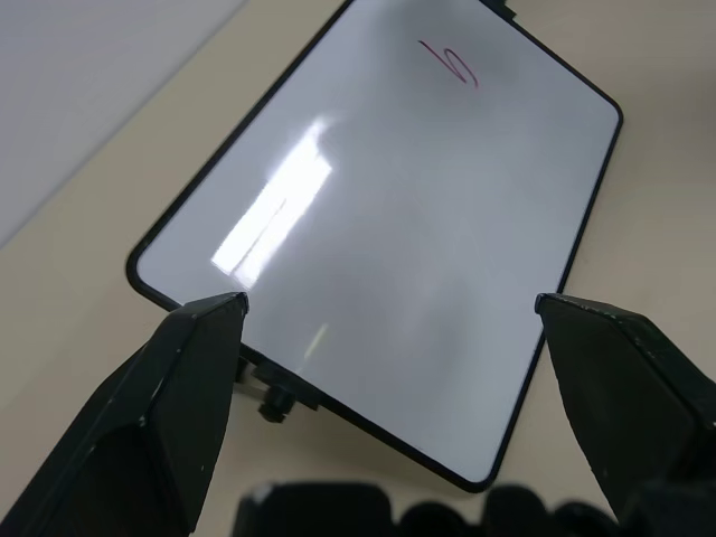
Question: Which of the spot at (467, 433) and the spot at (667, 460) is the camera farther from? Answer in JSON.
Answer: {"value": "spot at (467, 433)"}

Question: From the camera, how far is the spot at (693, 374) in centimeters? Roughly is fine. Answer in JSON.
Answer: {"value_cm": 6}

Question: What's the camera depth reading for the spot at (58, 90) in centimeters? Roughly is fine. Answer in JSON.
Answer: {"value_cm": 29}

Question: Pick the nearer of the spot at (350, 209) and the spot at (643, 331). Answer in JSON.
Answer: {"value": "spot at (643, 331)"}

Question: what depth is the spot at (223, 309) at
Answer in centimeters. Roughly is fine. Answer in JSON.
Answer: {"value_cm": 9}

